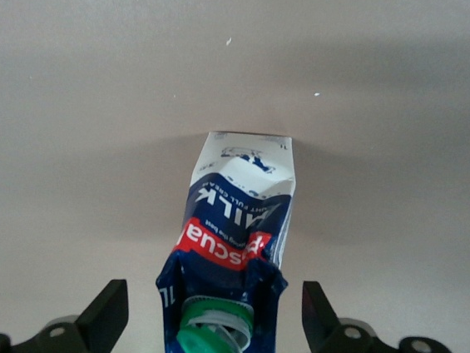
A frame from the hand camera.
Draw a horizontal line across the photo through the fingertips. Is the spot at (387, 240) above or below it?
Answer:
above
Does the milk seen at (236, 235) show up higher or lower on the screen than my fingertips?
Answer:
higher
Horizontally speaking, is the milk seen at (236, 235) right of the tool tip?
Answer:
yes
